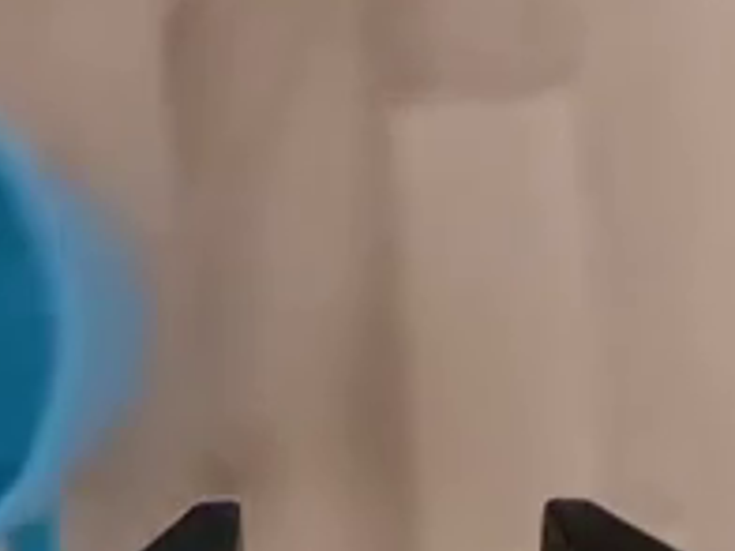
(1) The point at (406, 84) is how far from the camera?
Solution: approx. 0.283m
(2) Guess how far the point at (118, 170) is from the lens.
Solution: approx. 0.284m
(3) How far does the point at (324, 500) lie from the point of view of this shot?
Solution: approx. 0.281m
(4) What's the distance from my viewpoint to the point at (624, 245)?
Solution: approx. 0.282m
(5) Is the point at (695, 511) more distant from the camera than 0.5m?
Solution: no
